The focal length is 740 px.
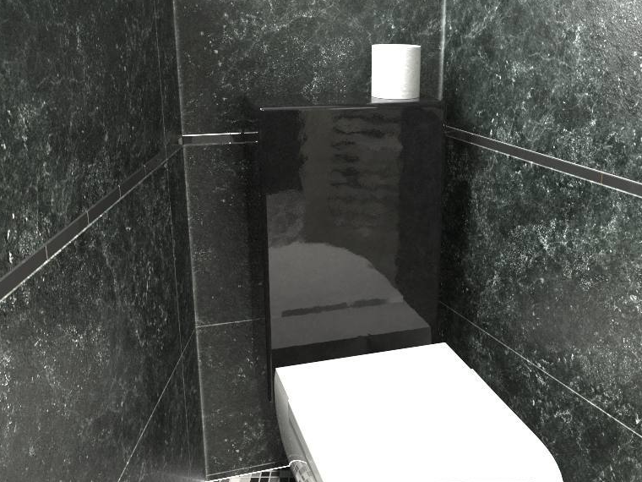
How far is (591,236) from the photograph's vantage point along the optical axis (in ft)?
5.35

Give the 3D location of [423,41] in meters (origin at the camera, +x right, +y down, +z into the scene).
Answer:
(0.29, -0.57, 2.06)

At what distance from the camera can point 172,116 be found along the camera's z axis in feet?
6.16

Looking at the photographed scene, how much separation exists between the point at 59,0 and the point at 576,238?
117 cm

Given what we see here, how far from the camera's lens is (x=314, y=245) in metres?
1.91

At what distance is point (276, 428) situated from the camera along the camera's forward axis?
91.7 inches

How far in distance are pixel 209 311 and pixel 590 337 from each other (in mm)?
1057

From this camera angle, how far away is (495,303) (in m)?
2.02

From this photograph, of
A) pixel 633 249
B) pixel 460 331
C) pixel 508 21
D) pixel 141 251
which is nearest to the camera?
pixel 633 249

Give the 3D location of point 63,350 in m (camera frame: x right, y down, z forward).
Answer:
(-0.41, 0.17, 1.22)

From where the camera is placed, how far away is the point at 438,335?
2332 mm

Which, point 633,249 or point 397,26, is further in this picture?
point 397,26

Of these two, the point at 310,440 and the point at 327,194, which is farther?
the point at 327,194

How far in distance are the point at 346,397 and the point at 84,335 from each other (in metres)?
0.67

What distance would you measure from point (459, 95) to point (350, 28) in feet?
1.16

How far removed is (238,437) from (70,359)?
115cm

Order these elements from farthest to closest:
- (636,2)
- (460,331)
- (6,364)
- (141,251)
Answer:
(460,331) → (141,251) → (636,2) → (6,364)

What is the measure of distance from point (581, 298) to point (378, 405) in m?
0.54

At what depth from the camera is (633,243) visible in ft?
4.98

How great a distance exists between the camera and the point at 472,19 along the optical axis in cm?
193

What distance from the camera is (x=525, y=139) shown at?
1.80 metres

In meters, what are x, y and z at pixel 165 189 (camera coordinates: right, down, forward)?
(-0.37, -0.12, 1.82)
